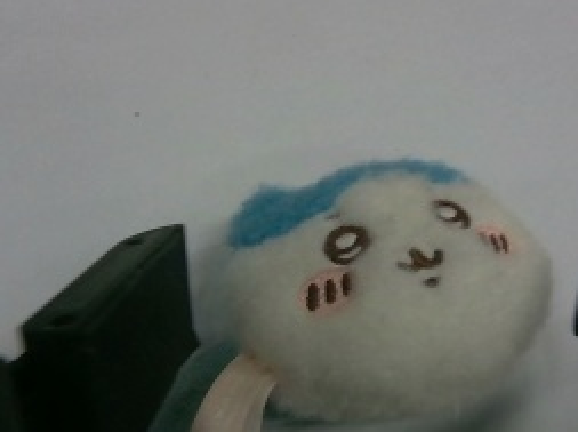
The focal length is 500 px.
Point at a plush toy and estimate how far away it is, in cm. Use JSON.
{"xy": [382, 284], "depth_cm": 8.7}
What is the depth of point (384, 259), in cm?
8.9
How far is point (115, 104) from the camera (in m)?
0.144
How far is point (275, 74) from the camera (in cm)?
15.6
